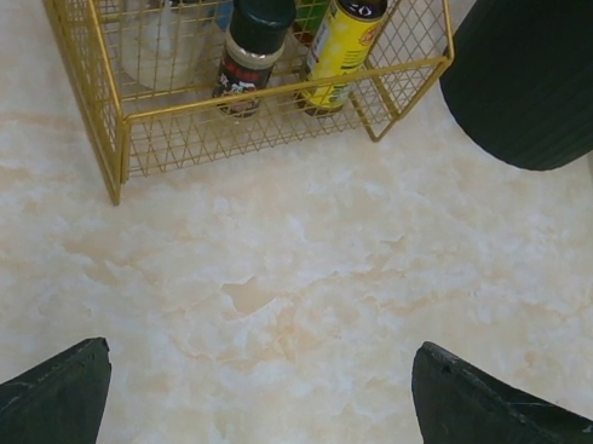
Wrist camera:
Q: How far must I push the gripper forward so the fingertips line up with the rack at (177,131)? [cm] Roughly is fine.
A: Approx. 31 centimeters.
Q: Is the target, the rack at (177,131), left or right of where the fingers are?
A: Looks like left.
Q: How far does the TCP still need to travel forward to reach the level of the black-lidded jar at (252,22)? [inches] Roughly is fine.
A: Approximately 10 inches.
